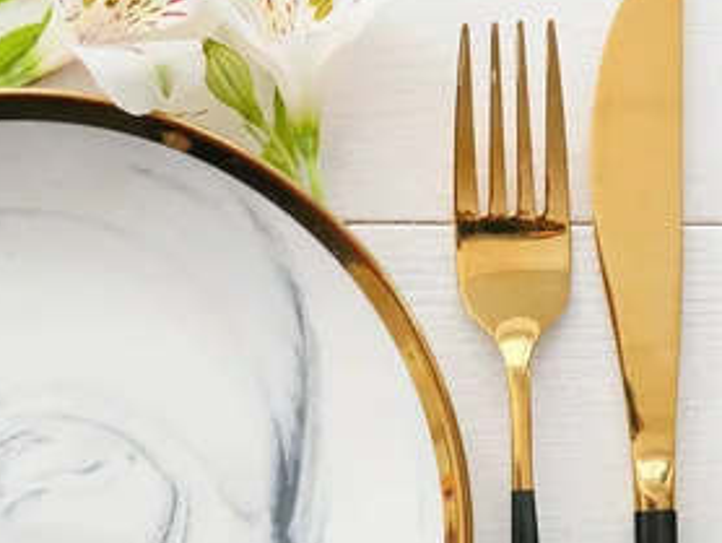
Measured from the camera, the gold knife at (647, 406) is 54.0 cm away.
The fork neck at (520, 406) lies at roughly 53.7 cm from the camera.
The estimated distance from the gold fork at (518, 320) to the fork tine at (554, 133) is 4.3 cm.
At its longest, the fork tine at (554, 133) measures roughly 4.5 cm.
